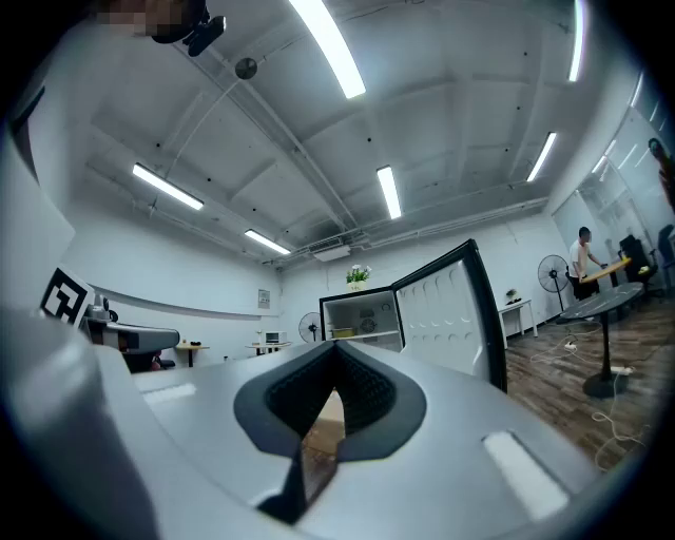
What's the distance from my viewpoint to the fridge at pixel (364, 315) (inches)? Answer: Approximately 37.1 inches.
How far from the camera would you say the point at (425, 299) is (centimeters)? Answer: That's 51.0 centimeters.
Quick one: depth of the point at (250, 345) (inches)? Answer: The camera is 139.6 inches from the point at (250, 345).
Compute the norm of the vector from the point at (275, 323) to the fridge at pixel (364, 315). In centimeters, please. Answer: They're about 436.4 centimeters apart.
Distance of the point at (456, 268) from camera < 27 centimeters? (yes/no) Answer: no
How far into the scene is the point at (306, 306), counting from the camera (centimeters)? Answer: I'd say 456.1 centimeters.
